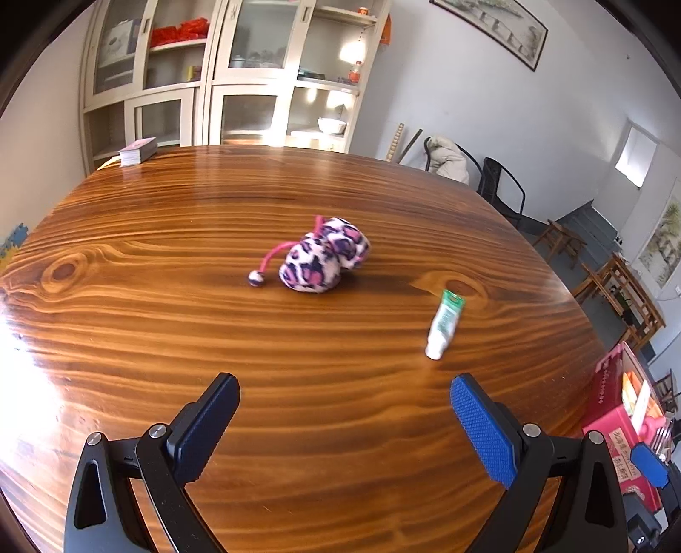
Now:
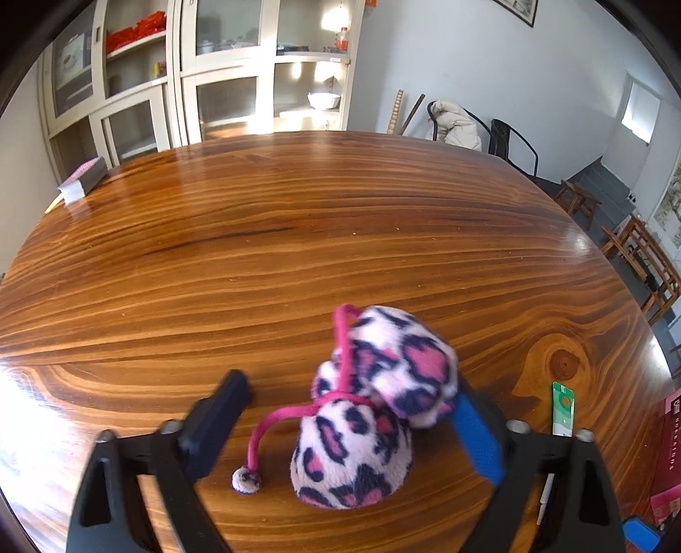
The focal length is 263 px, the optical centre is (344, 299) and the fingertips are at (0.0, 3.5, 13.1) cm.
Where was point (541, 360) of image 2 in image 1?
[438, 279]
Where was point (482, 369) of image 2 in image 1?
[390, 269]
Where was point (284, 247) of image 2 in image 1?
[289, 206]
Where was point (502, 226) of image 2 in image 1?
[437, 219]
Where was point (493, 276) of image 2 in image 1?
[414, 237]
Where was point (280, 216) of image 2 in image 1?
[286, 193]
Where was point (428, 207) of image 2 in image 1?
[385, 202]
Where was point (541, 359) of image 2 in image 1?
[438, 278]
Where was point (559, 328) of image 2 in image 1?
[460, 271]
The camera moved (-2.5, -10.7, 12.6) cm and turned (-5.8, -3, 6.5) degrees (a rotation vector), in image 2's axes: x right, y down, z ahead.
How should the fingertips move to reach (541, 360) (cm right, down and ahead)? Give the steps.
In image 1: (438, 279)
Lens distortion: too large to triangulate
Depth ≈ 14.5 cm
Right of the camera ≈ 14.1 cm
Down from the camera ≈ 4.3 cm
Offset = (right, down, depth) − fingertips = (14.1, 4.3, 14.5) − (0.0, 3.5, 13.1) = (14.1, 0.8, 1.4) cm
Is that point where the fingertips would close? no
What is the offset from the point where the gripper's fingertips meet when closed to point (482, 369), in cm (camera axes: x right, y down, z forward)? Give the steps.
In image 1: (390, 269)
Lens distortion: too large to triangulate
Depth ≈ 13.8 cm
Right of the camera ≈ 8.3 cm
Down from the camera ≈ 4.2 cm
Offset = (right, down, depth) − fingertips = (8.3, 4.2, 13.8) − (0.0, 3.5, 13.1) = (8.3, 0.7, 0.7) cm
Is that point where the fingertips would close? no
